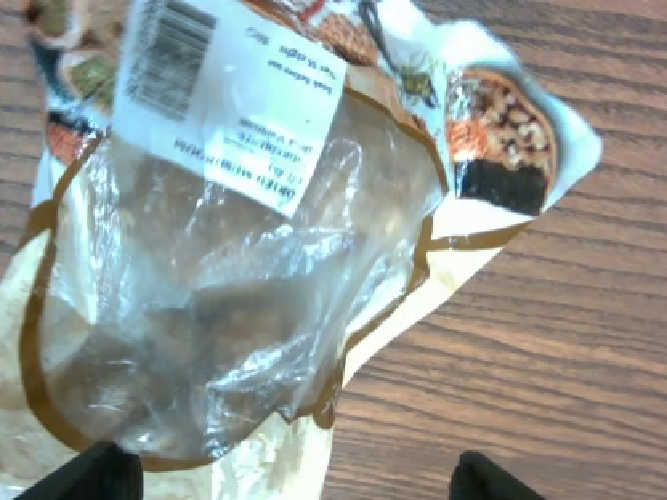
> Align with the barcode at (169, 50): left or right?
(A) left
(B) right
A
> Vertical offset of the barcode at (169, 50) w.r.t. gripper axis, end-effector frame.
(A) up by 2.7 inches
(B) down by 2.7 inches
A
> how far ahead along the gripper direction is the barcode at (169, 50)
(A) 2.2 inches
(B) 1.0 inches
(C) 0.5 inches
A
